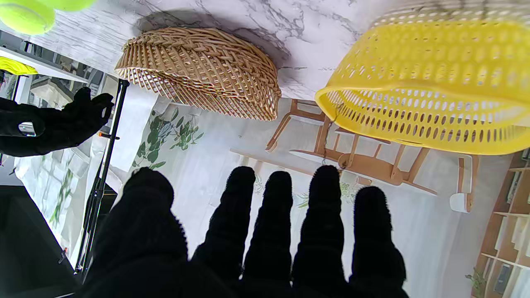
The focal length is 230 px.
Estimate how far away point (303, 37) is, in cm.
24.6
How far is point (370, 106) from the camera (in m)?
0.284
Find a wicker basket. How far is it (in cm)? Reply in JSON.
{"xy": [199, 70], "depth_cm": 26.4}
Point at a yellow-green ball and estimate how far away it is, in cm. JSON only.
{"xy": [25, 15], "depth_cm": 29.2}
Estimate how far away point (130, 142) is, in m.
1.229
